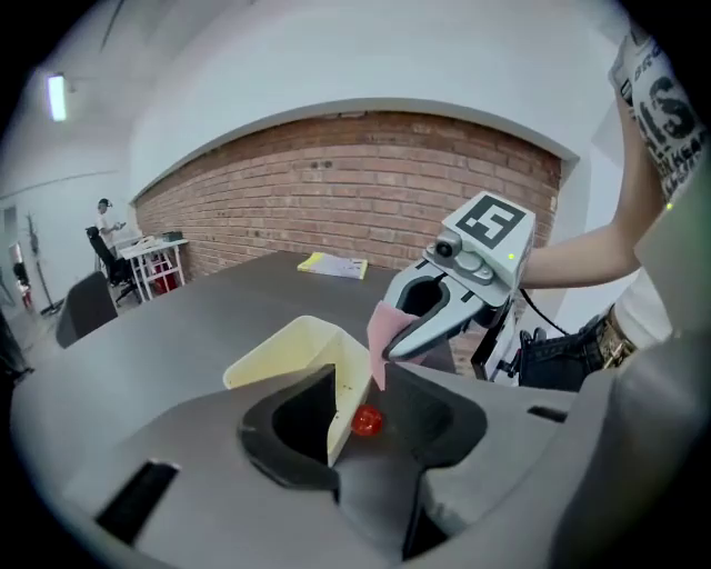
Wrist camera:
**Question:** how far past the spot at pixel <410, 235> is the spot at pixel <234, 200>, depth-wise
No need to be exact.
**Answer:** around 7 inches

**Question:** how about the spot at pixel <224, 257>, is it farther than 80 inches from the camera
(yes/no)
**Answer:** no

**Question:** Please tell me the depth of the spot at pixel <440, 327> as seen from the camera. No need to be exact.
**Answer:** around 5 inches

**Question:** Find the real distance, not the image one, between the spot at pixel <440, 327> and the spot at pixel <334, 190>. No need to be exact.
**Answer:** around 30 inches

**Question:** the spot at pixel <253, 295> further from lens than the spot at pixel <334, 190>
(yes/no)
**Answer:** no

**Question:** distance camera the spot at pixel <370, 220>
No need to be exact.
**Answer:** around 29 inches

